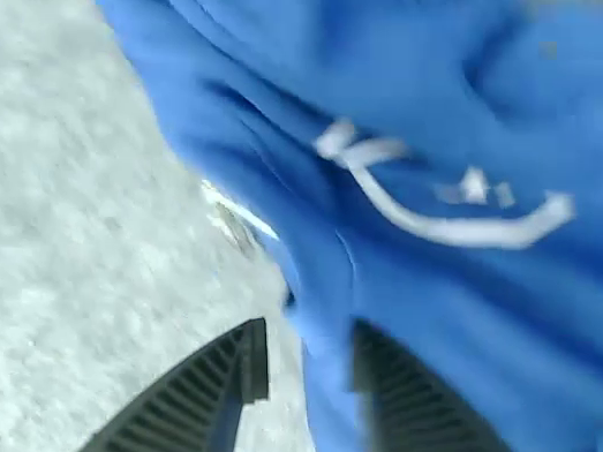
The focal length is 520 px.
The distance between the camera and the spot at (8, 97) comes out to 19.7 centimeters.
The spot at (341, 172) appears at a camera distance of 18.1 centimeters.
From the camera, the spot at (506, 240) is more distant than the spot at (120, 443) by 8.6 centimeters.
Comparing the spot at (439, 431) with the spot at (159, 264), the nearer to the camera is the spot at (439, 431).
